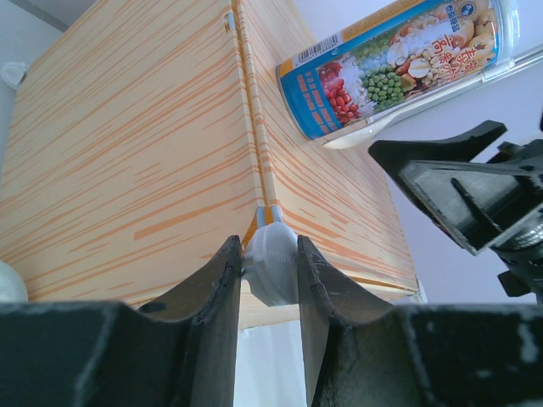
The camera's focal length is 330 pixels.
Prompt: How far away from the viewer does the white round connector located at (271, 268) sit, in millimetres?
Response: 125 millimetres

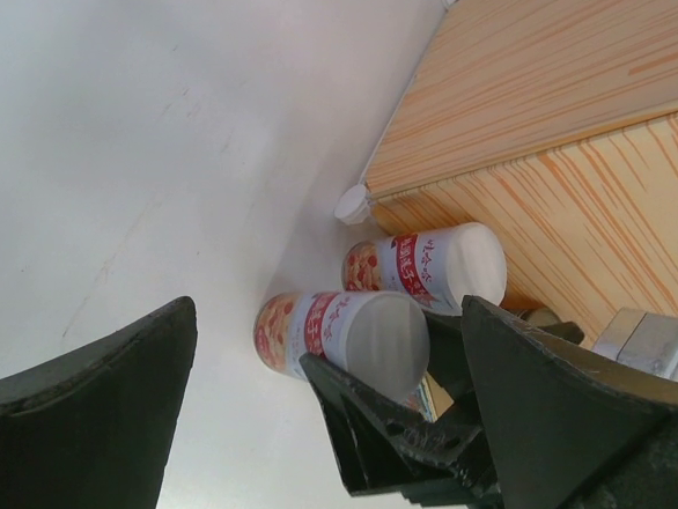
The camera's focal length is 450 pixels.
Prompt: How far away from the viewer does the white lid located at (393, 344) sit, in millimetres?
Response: 263 millimetres

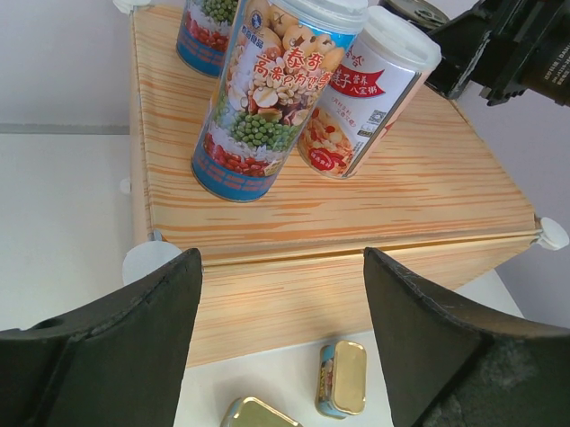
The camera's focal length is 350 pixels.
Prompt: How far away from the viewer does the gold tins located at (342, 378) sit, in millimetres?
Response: 480 millimetres

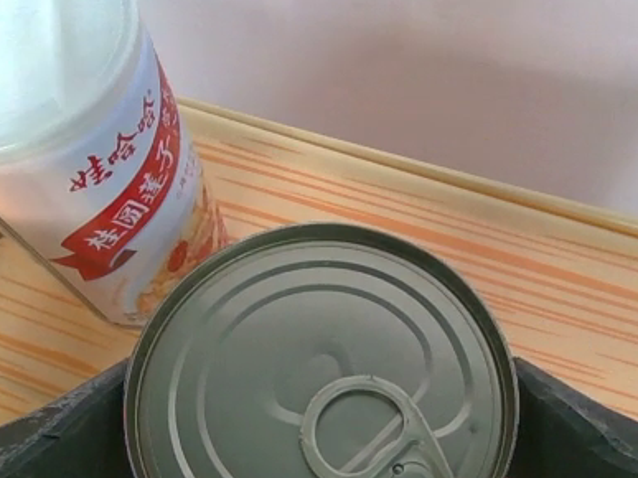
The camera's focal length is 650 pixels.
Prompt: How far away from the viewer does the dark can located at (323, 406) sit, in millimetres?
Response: 116 millimetres

